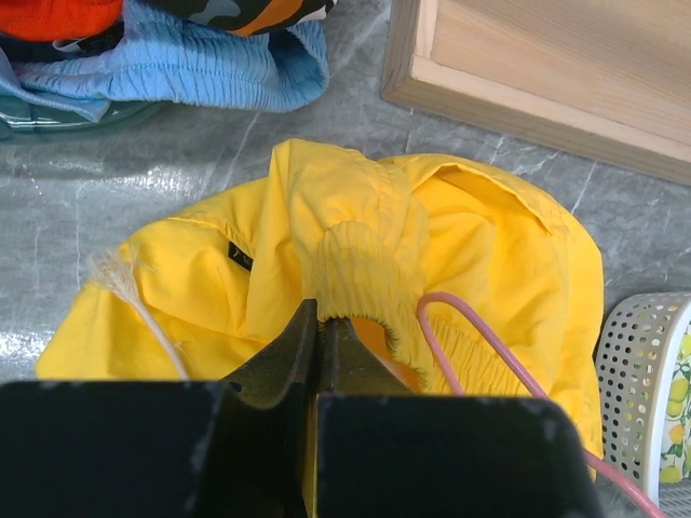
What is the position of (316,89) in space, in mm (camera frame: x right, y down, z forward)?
(-17, -109, 266)

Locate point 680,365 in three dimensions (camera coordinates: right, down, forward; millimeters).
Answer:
(322, 99, 400)

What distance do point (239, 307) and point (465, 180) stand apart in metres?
0.148

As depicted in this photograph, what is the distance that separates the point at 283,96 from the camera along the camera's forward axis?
0.840 feet

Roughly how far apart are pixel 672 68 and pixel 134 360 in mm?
560

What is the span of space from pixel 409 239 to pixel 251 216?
4.35 inches

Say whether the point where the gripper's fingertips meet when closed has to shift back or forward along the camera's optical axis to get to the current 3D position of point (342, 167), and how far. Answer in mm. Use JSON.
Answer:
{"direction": "forward", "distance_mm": 33}

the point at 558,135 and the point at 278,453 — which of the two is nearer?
the point at 278,453

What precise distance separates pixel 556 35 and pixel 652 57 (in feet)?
0.414

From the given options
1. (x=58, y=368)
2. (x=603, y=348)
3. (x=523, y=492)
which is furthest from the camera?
(x=603, y=348)

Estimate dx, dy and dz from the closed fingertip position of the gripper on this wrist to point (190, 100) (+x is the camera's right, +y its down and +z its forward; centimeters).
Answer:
(-6.4, -9.1, 4.1)

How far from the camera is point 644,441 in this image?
344 millimetres

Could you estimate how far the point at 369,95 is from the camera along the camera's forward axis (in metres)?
0.330

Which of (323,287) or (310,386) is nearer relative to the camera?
(310,386)

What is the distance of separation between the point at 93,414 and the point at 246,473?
23 mm

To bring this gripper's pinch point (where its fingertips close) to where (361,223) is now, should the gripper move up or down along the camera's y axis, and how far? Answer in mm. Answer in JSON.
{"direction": "up", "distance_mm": 32}

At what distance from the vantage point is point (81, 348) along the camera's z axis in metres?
0.229

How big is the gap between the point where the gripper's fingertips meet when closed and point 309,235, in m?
0.032

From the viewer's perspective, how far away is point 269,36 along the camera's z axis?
220mm

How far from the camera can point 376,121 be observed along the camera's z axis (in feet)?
1.093

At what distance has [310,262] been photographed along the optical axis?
157 mm

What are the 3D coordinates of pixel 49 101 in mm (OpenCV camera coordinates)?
(-122, -66, 173)

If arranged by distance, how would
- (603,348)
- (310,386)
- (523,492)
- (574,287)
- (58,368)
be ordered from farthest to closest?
(603,348)
(574,287)
(58,368)
(310,386)
(523,492)

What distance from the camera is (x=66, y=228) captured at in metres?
0.268

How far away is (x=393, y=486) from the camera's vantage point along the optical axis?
0.029 metres

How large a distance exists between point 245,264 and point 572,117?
11.02 inches

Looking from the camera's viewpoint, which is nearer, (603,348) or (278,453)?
(278,453)
